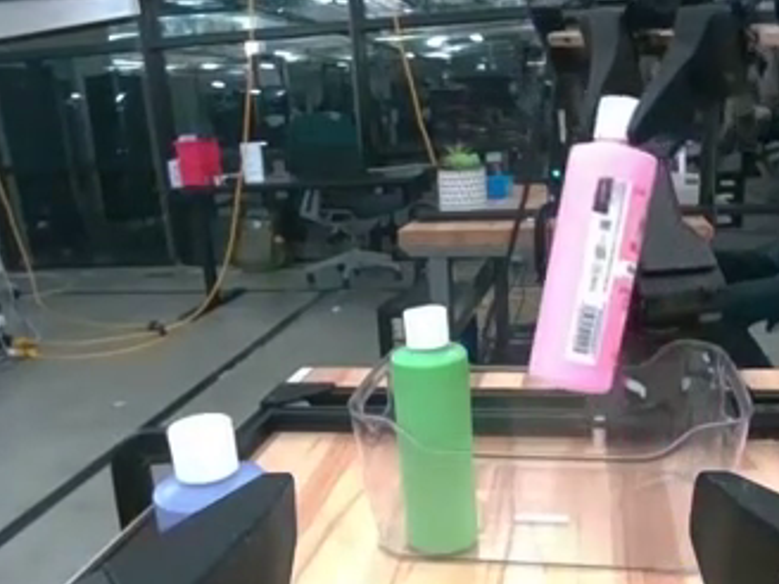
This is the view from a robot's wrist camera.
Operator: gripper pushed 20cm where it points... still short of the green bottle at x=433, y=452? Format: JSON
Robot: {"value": true}
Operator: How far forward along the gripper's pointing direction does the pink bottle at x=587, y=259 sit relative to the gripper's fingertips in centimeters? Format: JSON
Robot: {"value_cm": 32.3}
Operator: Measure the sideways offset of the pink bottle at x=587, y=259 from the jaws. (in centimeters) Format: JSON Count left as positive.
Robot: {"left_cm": -7.1}
